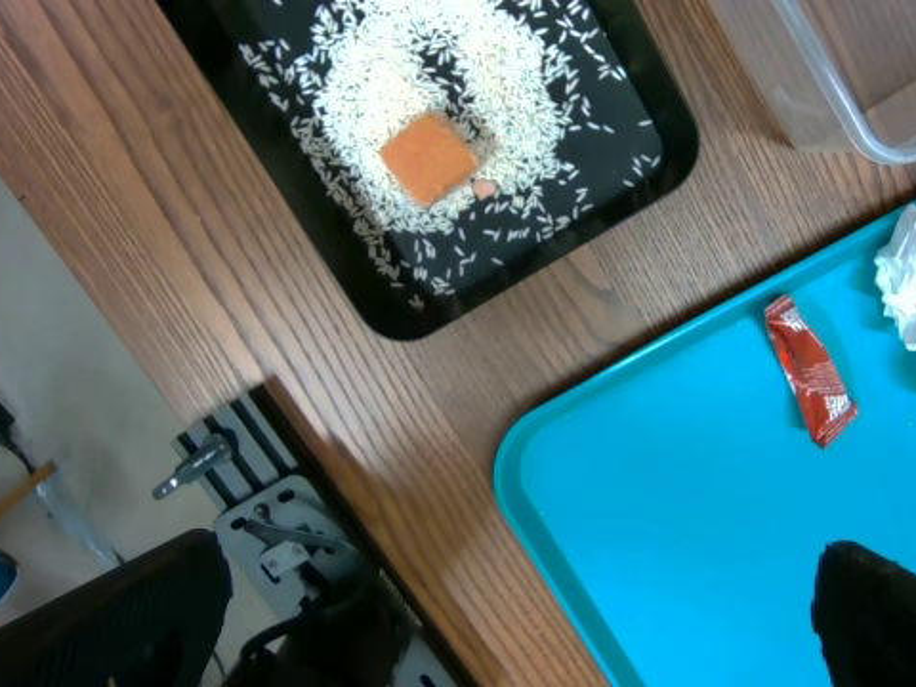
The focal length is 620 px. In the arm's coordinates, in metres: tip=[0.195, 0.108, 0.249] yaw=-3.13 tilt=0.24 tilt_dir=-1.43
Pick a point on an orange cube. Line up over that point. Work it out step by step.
Orange cube: at (430, 159)
Spot straight below the gripper: (536, 306)
Gap right in the picture: about -0.053 m
Gap up in the picture: about 0.077 m
Picture right, in the arm's axes = (cos(yaw), sin(yaw)) = (cos(-3.13), sin(-3.13)) = (-1.000, -0.012)
Picture up, in the arm's axes = (-sin(yaw), cos(yaw)) = (0.012, -1.000)
Move = gap right * picture right + gap up * picture up = -0.053 * (-1.000, -0.012) + 0.077 * (0.012, -1.000) = (0.054, -0.076) m
New position = tip + move = (0.195, 0.108) + (0.054, -0.076) = (0.249, 0.032) m
Length of the move = sqrt(0.054^2 + (-0.076)^2) = 0.093 m
Already lined up (within 0.02 m)? 0.093 >= 0.02, so no
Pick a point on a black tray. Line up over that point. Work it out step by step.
Black tray: at (649, 102)
Spot straight below the gripper: (536, 306)
Gap right in the picture: about 0.056 m
Gap up in the picture: about 0.107 m
Picture right, in the arm's axes = (cos(yaw), sin(yaw)) = (cos(-3.13), sin(-3.13)) = (-1.000, -0.012)
Picture up, in the arm's axes = (-sin(yaw), cos(yaw)) = (0.012, -1.000)
Move = gap right * picture right + gap up * picture up = 0.056 * (-1.000, -0.012) + 0.107 * (0.012, -1.000) = (-0.055, -0.108) m
New position = tip + move = (0.195, 0.108) + (-0.055, -0.108) = (0.140, 0.000) m
Length of the move = sqrt((-0.055)^2 + (-0.108)^2) = 0.121 m
Already lined up (within 0.02 m)? 0.121 >= 0.02, so no
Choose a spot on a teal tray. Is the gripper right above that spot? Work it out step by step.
Teal tray: at (670, 493)
Spot straight below the gripper: (536, 306)
Gap right in the picture: about 0.080 m
Gap up in the picture: about -0.110 m
Picture right, in the arm's axes = (cos(yaw), sin(yaw)) = (cos(-3.13), sin(-3.13)) = (-1.000, -0.012)
Picture up, in the arm's axes = (-sin(yaw), cos(yaw)) = (0.012, -1.000)
Move = gap right * picture right + gap up * picture up = 0.080 * (-1.000, -0.012) + (-0.110) * (0.012, -1.000) = (-0.081, 0.109) m
New position = tip + move = (0.195, 0.108) + (-0.081, 0.109) = (0.114, 0.217) m
Length of the move = sqrt((-0.081)^2 + 0.109^2) = 0.136 m
Lined up (within 0.02 m)? 0.136 >= 0.02, so no
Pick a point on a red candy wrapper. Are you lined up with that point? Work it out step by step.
Red candy wrapper: at (829, 409)
Spot straight below the gripper: (536, 306)
Gap right in the picture: about 0.157 m
Gap up in the picture: about -0.050 m
Picture right, in the arm's axes = (cos(yaw), sin(yaw)) = (cos(-3.13), sin(-3.13)) = (-1.000, -0.012)
Picture up, in the arm's axes = (-sin(yaw), cos(yaw)) = (0.012, -1.000)
Move = gap right * picture right + gap up * picture up = 0.157 * (-1.000, -0.012) + (-0.050) * (0.012, -1.000) = (-0.158, 0.048) m
New position = tip + move = (0.195, 0.108) + (-0.158, 0.048) = (0.037, 0.156) m
Length of the move = sqrt((-0.158)^2 + 0.048^2) = 0.165 m
Lined up (within 0.02 m)? 0.165 >= 0.02, so no
